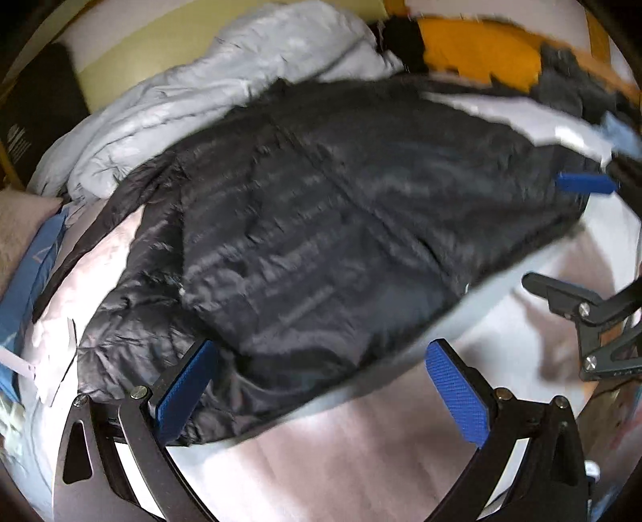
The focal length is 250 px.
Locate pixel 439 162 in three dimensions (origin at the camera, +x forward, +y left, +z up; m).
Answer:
(0.192, -0.109, 0.097)

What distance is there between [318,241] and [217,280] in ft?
0.272

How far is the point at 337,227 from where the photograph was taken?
0.174 metres

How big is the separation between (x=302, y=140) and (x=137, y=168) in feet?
1.211

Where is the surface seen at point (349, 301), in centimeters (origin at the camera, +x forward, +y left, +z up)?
(12.4, -1.5, -1.7)

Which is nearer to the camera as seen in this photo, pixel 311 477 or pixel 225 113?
pixel 311 477

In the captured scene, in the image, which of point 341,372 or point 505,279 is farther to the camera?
point 505,279

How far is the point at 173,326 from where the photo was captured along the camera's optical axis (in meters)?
0.131

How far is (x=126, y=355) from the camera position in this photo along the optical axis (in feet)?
0.384

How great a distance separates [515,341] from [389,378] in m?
0.086

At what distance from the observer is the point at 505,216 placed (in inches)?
4.79

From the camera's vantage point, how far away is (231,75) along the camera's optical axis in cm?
51.2

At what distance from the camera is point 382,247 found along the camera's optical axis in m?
0.140

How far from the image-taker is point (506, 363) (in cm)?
10.8

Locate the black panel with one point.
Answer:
[24, 121]

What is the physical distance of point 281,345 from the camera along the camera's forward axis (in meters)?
0.126

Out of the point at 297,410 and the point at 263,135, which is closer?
the point at 297,410

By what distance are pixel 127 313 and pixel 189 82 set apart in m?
0.735
